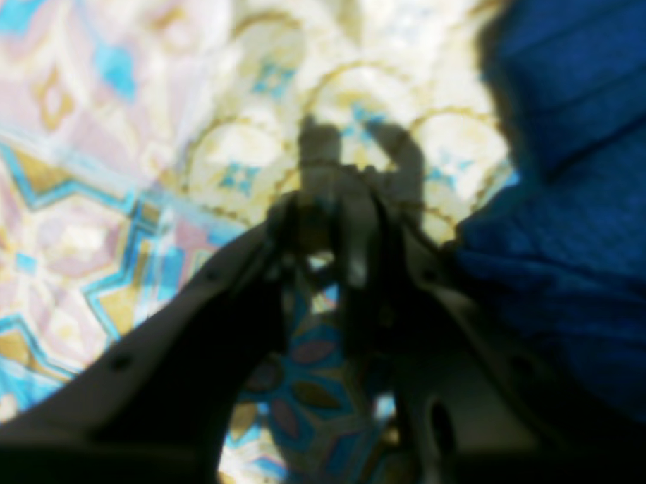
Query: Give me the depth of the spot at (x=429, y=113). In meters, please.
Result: 0.100
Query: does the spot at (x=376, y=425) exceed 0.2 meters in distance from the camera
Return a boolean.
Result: false
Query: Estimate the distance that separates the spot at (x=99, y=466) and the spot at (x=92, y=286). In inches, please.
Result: 3.9
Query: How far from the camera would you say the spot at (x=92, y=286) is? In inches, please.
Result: 4.9
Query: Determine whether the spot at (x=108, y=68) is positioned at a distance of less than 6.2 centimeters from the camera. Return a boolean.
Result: false
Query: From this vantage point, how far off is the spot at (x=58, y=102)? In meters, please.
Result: 0.108
